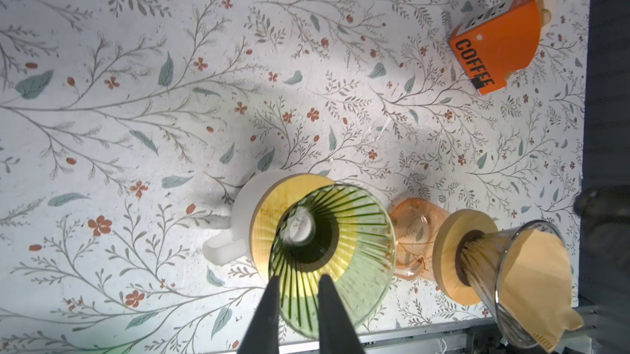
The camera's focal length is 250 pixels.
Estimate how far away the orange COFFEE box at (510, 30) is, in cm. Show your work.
Physical span ≈ 9.2 cm
Opposite edges: (496, 5), (529, 64)
Span in pixels = √((529 - 496)² + (64 - 5)²) = 68 px
Depth = focal length · physical span / span in pixels = 250 · 9.2 / 68 = 33.8 cm
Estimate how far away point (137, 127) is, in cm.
25.5
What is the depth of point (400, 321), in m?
0.365
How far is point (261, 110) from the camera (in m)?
0.300
